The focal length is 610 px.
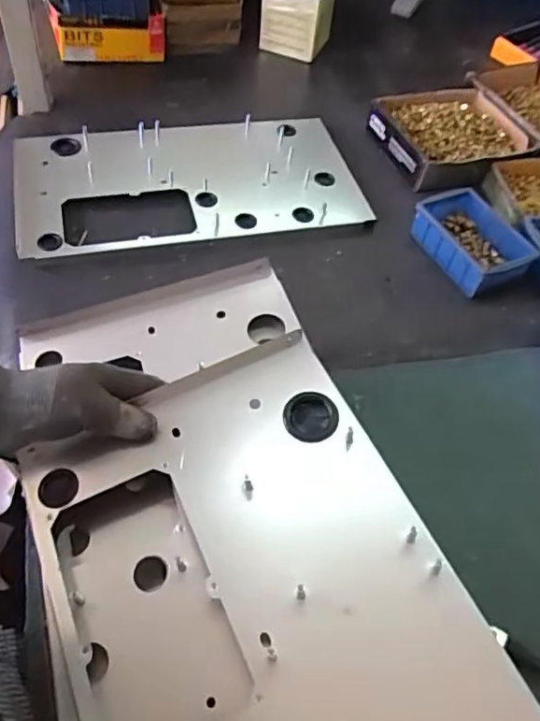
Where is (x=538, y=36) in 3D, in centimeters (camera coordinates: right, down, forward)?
(54.8, -66.1, 122.4)

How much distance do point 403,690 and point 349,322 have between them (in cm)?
42.4

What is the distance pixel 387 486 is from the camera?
0.451 meters

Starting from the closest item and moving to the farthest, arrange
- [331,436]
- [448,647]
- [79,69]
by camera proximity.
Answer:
[448,647]
[331,436]
[79,69]

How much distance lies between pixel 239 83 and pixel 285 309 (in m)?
0.612

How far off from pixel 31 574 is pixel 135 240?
1.323ft

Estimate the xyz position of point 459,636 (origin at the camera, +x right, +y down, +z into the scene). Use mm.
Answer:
(116, 169, 386)

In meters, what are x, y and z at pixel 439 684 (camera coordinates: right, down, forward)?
(0.100, 0.191, 0.374)

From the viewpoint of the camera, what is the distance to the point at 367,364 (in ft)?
2.282

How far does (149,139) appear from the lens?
888mm

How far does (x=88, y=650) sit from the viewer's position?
15.44 inches

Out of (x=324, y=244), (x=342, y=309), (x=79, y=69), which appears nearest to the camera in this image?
(x=342, y=309)

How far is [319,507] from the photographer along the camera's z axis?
44.3 centimetres

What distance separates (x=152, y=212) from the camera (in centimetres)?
78.3

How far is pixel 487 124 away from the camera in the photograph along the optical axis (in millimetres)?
945

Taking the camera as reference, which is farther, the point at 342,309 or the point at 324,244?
the point at 324,244

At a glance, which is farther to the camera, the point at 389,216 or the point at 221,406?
the point at 389,216

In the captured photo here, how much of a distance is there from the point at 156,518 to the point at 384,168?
0.673 meters

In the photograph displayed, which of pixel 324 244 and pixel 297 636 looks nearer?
pixel 297 636

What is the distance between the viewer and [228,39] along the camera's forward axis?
3.357ft

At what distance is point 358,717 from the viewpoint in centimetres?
37.0

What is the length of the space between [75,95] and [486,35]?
0.862m

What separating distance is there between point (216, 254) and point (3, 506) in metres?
0.401
